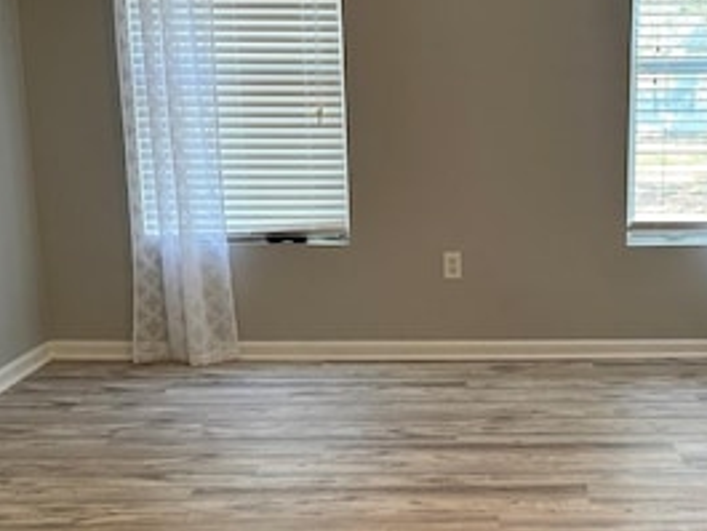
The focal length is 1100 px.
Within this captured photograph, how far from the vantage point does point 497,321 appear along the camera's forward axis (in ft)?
15.8

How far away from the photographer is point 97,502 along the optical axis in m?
3.30

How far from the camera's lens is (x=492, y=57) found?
15.3 ft

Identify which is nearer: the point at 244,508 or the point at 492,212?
the point at 244,508

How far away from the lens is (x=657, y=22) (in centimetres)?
453

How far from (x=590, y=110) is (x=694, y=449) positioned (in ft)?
5.55

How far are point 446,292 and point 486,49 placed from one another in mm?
1037

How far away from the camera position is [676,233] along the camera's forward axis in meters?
4.66

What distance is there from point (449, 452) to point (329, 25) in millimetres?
1993

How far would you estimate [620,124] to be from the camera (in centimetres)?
461

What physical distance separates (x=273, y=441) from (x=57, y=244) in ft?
5.57

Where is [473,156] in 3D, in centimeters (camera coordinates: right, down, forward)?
(52, -46, 472)

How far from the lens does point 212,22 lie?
471cm

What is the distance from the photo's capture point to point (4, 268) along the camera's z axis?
4689 millimetres

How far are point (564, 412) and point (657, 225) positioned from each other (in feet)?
3.67

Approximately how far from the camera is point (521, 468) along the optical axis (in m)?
3.40

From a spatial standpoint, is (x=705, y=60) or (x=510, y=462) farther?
(x=705, y=60)

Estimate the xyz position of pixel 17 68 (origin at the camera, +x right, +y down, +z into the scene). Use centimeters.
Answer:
(-135, -79, 487)

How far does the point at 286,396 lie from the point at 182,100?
4.27 feet

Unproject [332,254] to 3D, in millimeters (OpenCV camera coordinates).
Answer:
(-83, -40, 4869)
